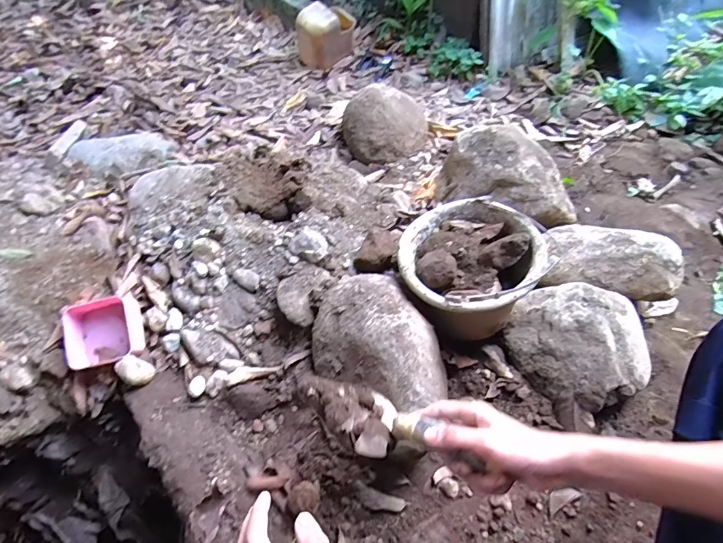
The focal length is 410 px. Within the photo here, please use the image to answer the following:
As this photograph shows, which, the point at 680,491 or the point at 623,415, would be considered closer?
the point at 680,491

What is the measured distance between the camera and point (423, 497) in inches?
25.67

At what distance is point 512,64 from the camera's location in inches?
58.06

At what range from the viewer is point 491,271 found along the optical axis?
0.675 metres

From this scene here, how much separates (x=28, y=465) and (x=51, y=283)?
354 mm

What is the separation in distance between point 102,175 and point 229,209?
0.459 metres

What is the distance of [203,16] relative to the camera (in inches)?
74.98

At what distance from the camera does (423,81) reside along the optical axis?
1.496 meters

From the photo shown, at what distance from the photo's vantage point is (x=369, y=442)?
0.456m

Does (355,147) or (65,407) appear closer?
(65,407)

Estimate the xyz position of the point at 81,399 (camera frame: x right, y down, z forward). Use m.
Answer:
(-0.500, 0.228, 0.730)

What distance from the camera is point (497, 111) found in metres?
1.401

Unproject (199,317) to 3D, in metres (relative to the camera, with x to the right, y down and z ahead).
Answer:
(-0.301, 0.086, 0.763)

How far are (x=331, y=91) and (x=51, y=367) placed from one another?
1.190 meters

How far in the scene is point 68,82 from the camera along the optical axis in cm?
149.6

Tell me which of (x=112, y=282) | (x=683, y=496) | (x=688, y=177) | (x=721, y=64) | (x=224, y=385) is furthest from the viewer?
(x=721, y=64)

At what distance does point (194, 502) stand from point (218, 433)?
0.338ft

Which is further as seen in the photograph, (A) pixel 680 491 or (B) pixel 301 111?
(B) pixel 301 111

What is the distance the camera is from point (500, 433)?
1.297 feet

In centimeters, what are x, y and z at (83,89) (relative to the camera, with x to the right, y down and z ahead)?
(-101.7, -66.6, 149.5)

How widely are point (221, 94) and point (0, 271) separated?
0.973 metres

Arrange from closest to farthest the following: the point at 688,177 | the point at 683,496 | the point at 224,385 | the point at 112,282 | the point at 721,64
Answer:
1. the point at 683,496
2. the point at 224,385
3. the point at 112,282
4. the point at 688,177
5. the point at 721,64

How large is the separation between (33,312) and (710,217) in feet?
4.891
